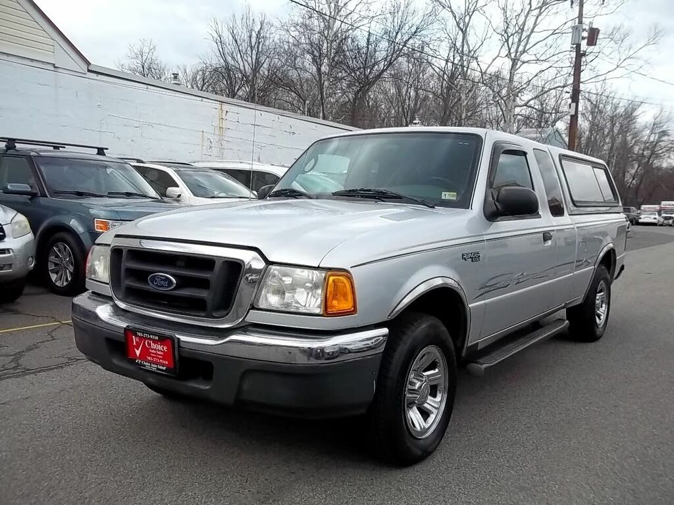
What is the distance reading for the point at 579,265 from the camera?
5.12m

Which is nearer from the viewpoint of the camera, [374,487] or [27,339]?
[374,487]

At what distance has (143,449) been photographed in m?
3.09

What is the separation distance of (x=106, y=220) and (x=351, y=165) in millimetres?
3884

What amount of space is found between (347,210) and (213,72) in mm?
36947

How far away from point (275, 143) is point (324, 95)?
13560mm

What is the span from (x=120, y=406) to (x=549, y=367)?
3.47 metres

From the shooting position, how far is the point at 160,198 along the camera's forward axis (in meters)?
8.17

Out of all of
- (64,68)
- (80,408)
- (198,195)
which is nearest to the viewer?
(80,408)

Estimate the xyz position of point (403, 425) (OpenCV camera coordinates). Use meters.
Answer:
(0.33, 0.85, 2.84)

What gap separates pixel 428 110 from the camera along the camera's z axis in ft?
116

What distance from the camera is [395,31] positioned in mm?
31562

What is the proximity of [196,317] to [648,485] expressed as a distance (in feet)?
7.97

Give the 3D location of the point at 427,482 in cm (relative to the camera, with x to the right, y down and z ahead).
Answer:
(45, 114, 286)

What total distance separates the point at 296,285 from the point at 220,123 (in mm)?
14863

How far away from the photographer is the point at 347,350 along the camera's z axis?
98.3 inches

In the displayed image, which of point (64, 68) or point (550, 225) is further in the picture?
point (64, 68)

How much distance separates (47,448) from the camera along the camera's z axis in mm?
3070

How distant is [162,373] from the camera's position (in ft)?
8.93

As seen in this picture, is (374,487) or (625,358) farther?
(625,358)

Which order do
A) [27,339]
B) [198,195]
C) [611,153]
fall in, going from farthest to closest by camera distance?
[611,153] → [198,195] → [27,339]

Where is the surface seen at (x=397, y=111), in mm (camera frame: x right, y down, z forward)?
(3819, -8856, 36219)

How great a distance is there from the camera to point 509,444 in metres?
3.37
